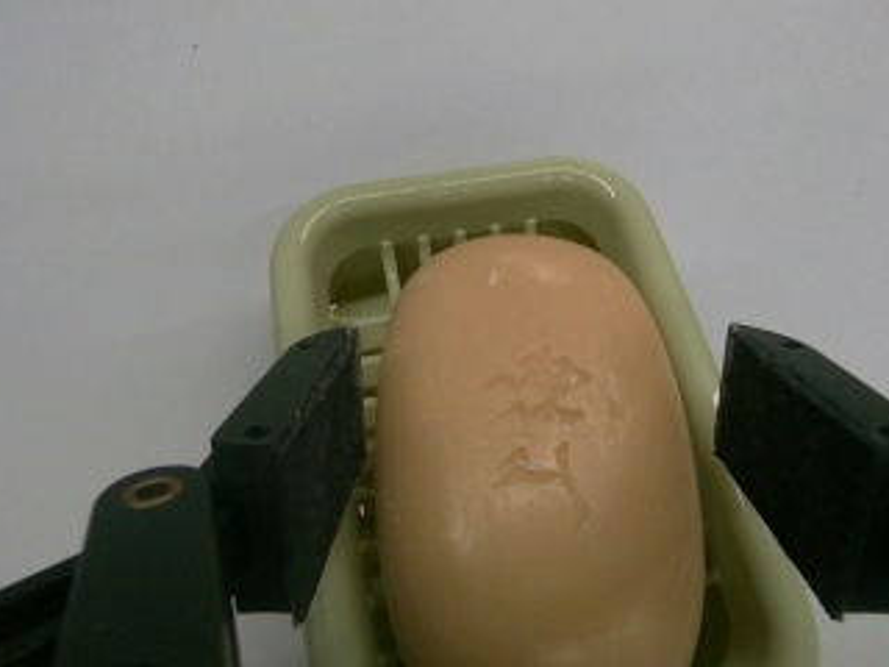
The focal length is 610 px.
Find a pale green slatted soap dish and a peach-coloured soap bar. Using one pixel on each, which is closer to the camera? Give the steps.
Pale green slatted soap dish: pixel (373, 229), depth ≈ 13.5 cm
Peach-coloured soap bar: pixel (537, 493), depth ≈ 7.1 cm
Depths: 7.1 < 13.5
Closer: peach-coloured soap bar
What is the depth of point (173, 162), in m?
0.17
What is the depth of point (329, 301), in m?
0.13
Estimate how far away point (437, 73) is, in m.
0.19
